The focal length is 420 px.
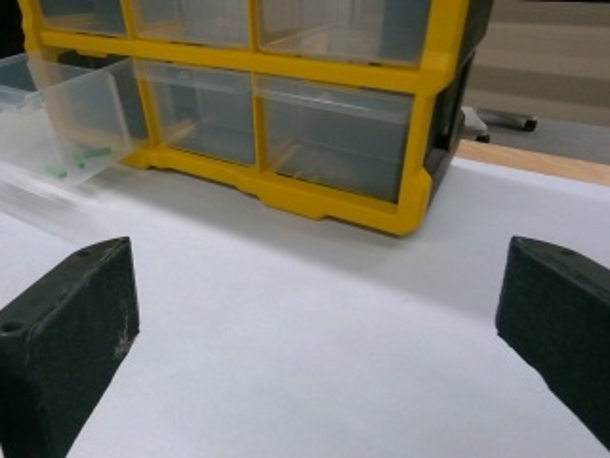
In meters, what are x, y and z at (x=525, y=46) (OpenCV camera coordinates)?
(0.593, -0.492, 1.149)

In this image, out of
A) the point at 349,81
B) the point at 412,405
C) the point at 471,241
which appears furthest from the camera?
the point at 471,241

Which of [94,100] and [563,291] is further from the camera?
[94,100]

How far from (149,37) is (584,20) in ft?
3.805

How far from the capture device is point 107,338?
0.079 metres

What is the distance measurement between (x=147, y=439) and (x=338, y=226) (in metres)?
0.195

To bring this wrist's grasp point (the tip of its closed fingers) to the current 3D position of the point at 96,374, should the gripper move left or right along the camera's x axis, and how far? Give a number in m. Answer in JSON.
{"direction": "left", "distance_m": 0.041}

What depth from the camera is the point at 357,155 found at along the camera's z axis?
11.53 inches

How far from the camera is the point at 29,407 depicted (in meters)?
0.059

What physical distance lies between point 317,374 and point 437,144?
7.78 inches

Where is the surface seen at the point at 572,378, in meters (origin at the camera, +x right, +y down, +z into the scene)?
(0.050, 0.028, 0.080)

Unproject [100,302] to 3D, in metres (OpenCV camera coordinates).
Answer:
(-0.039, 0.014, 0.077)

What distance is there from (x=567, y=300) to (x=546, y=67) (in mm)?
1310

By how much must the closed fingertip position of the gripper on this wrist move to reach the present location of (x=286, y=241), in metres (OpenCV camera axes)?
(-0.016, 0.001, 0.194)

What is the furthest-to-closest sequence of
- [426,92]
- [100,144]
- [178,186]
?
1. [178,186]
2. [100,144]
3. [426,92]

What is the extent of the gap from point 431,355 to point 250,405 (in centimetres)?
9.8

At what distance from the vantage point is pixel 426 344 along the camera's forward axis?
0.751 ft

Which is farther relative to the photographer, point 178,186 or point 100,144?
point 178,186

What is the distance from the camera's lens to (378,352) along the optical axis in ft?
0.737

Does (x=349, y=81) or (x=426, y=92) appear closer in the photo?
(x=426, y=92)

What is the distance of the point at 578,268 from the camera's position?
0.266 ft

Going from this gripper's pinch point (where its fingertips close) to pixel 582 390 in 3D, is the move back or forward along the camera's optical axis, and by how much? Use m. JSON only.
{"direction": "back", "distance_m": 0.035}

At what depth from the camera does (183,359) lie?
0.219 meters

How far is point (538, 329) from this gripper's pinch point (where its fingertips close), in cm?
5.4

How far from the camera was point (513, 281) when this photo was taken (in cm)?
9.4

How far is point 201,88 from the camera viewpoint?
0.314 metres

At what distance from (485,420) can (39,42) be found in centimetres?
46.7
